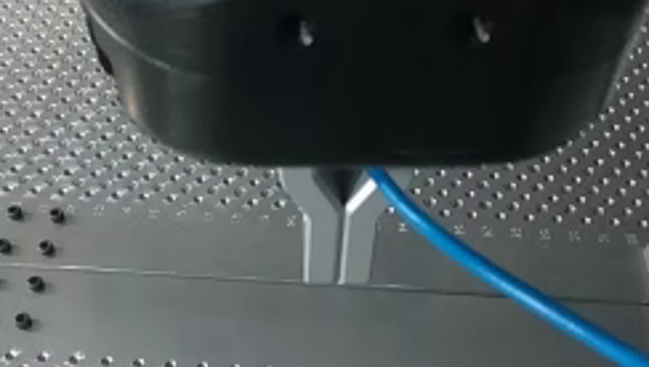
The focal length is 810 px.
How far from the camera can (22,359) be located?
487mm

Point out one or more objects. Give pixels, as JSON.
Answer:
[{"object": "blue cable", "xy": [567, 320]}]

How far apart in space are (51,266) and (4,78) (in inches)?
8.29

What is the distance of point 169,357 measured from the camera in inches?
19.46

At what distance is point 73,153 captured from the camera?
61.2 centimetres

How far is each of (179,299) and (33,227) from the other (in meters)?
0.124

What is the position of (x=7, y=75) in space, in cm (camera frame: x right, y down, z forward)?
(-26.6, -9.0, 67.0)

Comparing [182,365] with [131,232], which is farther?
[131,232]

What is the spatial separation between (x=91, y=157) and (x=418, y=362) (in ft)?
0.954

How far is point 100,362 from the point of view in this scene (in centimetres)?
48.9

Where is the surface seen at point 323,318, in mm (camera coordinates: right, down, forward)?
(-1, 87, 522)

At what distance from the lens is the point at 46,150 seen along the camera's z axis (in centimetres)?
61.2

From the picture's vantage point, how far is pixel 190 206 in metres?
0.581

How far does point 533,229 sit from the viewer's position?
0.585 m

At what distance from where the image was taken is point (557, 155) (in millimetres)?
642

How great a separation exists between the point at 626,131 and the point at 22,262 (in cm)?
46.9

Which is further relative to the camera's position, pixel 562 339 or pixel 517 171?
pixel 517 171

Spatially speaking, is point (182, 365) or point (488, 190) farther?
point (488, 190)
